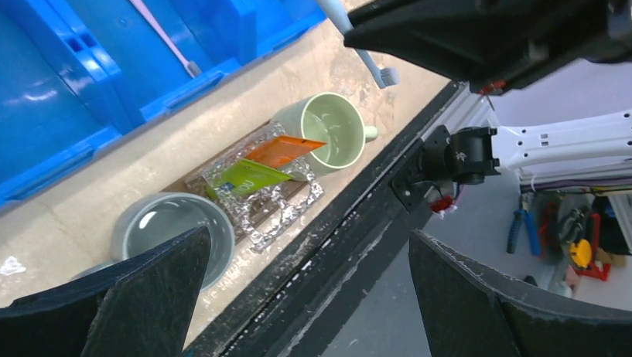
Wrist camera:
camera range to the spot at (487, 155) ... 494 mm
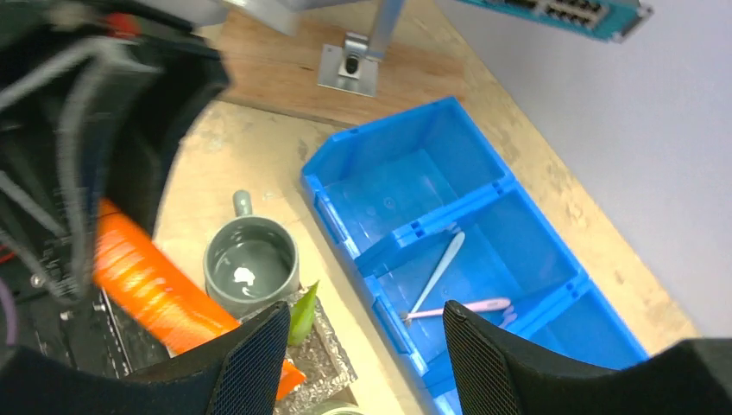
camera range to the spot at (501, 253) ... 563 mm
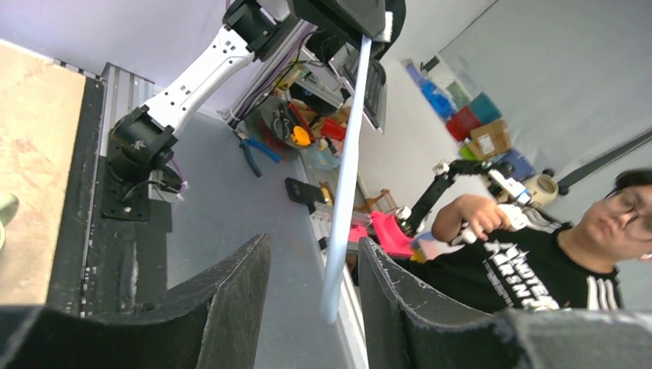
camera range to the spot at (448, 187) ... 1054 mm
